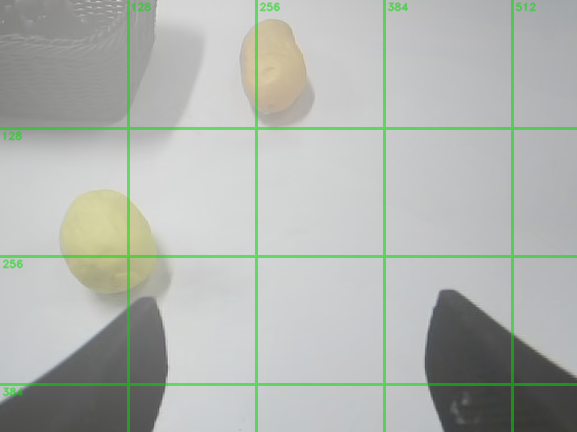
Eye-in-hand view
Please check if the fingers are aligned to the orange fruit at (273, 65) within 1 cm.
no
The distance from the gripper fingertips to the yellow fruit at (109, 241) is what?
about 27.1 cm
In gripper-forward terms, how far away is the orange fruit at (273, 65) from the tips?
about 40.6 cm
